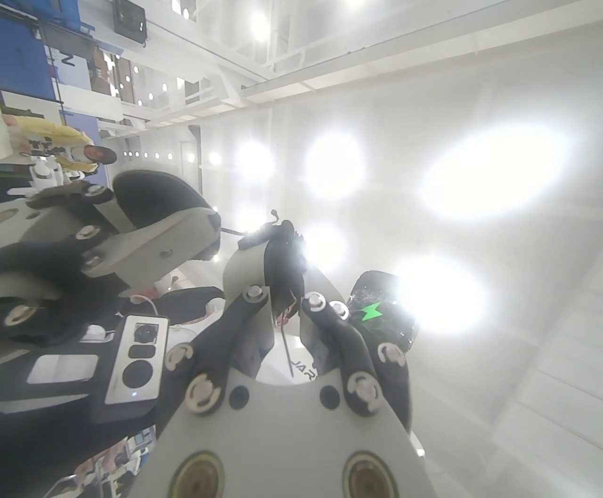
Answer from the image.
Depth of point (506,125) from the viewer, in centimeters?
300.5 cm
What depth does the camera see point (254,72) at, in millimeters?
4623 mm
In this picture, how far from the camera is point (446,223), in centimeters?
346.5 cm
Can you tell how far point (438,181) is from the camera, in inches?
136.1 in
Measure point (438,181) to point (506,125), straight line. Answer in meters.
1.034 m
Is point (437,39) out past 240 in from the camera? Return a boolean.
False
